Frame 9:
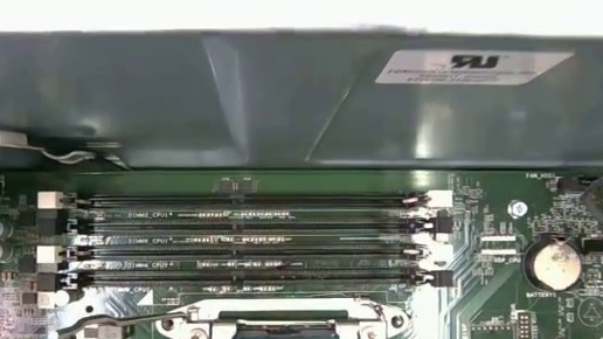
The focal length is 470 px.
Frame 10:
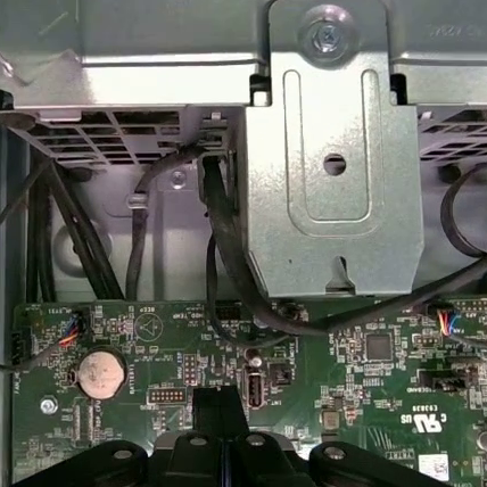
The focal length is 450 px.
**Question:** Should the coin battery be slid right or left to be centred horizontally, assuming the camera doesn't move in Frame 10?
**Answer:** right

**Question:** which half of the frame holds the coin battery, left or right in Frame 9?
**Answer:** right

